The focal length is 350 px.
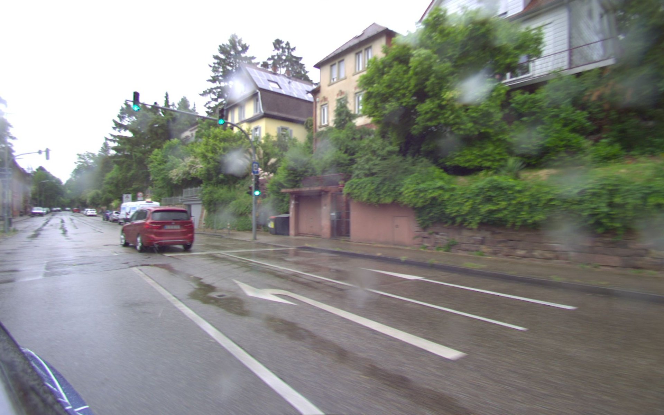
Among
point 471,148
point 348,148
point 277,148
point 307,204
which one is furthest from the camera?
point 277,148

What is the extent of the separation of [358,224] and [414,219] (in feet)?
9.41

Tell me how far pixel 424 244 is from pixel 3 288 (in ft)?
36.7

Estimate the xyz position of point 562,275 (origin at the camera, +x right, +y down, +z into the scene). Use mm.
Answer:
(5991, 1709, 8765)

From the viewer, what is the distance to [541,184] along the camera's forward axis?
30.4ft

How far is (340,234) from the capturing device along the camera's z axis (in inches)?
655

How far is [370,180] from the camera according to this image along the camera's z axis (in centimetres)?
1382

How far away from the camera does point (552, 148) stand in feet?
40.1

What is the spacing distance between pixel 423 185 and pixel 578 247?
4.68 meters

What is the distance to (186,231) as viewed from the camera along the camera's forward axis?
12024mm

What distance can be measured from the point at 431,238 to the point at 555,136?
5.63m

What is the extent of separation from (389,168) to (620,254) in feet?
24.2

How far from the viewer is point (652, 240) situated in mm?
7612

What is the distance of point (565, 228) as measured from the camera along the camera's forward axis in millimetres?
8809

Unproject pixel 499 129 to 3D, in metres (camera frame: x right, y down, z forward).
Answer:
(6.87, -2.98, 13.74)

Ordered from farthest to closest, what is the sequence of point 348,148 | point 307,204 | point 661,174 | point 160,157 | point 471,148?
point 160,157 > point 348,148 > point 307,204 > point 471,148 > point 661,174

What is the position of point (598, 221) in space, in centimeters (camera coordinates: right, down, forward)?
(646, 36, 821)

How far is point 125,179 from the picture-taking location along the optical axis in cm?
4787

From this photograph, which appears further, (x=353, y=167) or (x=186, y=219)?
(x=353, y=167)

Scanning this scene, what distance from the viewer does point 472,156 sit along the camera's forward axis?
13.7m

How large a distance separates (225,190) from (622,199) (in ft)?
75.7

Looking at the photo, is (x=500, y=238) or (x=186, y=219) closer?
(x=500, y=238)

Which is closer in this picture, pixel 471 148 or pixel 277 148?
pixel 471 148
